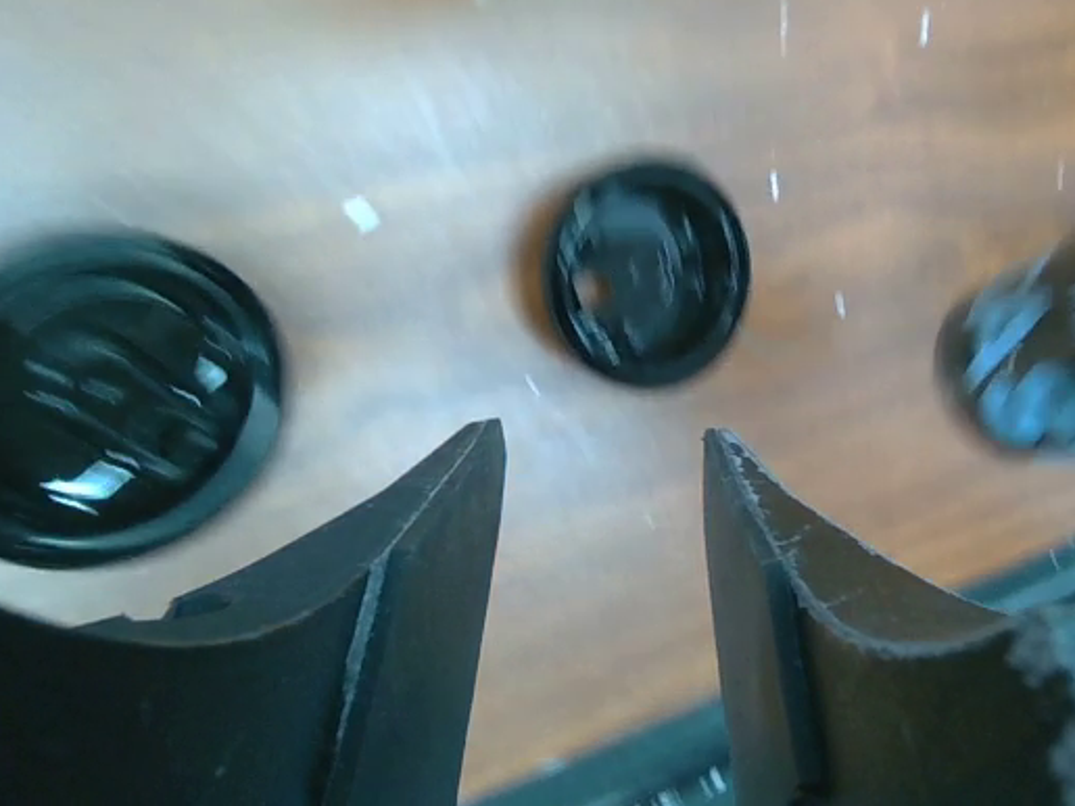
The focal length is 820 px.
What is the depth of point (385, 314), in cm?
28.8
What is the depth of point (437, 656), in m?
0.10
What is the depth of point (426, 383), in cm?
29.5
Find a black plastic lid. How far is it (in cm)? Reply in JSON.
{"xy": [120, 353], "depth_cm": 22.5}
